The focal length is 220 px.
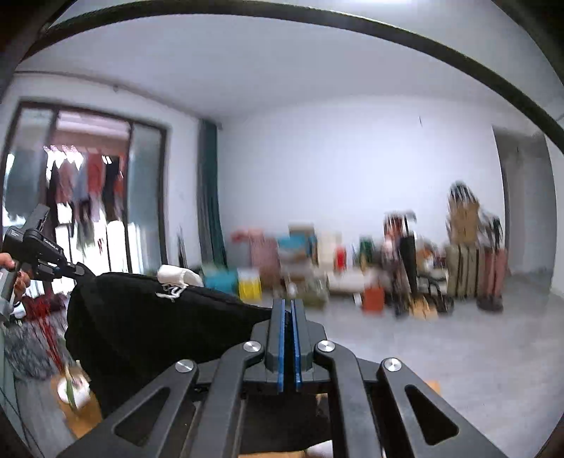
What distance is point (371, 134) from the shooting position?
245.5cm

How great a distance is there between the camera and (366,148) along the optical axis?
250.7 cm

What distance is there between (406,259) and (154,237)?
3033mm

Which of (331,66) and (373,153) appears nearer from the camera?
(331,66)

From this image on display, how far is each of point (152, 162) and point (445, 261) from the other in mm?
3972

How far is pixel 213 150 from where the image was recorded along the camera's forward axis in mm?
3218

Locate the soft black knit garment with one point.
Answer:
(148, 317)

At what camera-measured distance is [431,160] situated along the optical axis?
2.203m

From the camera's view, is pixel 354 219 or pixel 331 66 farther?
pixel 354 219

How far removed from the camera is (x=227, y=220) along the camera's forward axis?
335.4 cm

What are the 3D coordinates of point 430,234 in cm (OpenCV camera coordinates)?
(189.3, -14.7, 233.1)

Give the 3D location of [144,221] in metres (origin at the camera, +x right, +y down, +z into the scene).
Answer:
(-1.812, -0.328, 2.452)

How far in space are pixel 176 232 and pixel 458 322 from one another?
3.652m

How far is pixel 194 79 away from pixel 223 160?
1.493 metres

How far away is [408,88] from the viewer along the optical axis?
6.397 feet

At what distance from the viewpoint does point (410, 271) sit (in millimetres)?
1883

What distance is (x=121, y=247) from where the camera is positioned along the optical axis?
2.208 m
